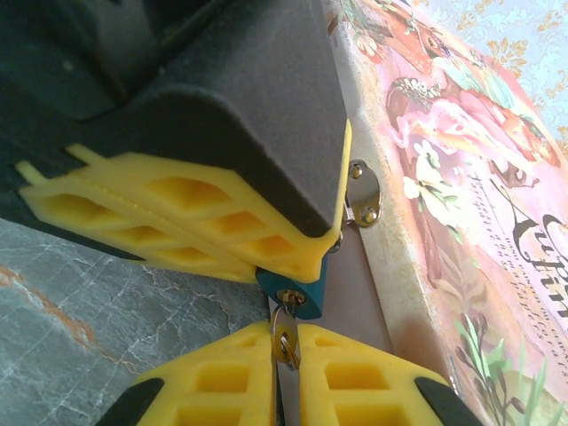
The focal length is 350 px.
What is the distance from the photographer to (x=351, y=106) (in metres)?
0.122

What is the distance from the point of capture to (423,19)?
0.647ft

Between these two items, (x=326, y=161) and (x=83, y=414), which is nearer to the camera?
(x=326, y=161)

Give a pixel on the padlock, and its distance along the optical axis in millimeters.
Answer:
(295, 287), 88 millimeters

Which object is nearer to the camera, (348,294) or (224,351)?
(224,351)

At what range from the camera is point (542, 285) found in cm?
12.8

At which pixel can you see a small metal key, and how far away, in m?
(285, 335), 0.085 m

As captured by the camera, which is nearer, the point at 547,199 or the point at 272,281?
the point at 272,281

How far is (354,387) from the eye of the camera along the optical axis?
0.236ft

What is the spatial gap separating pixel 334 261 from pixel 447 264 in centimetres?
3.5

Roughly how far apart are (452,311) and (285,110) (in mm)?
80

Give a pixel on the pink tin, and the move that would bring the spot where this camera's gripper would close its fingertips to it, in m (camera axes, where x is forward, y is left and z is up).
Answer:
(461, 160), offset (0.049, -0.071, 0.056)

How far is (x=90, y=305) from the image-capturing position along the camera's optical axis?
127 mm

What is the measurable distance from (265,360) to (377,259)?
4.7 centimetres

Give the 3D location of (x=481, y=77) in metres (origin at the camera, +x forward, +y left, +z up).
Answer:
(0.202, -0.114, 0.078)

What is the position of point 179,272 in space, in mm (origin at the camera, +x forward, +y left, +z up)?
(149, 46, -27)

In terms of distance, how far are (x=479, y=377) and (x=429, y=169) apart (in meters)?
0.069

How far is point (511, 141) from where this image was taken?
17.9 centimetres

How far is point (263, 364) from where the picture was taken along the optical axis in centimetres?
6.9

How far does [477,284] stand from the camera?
10.8 centimetres
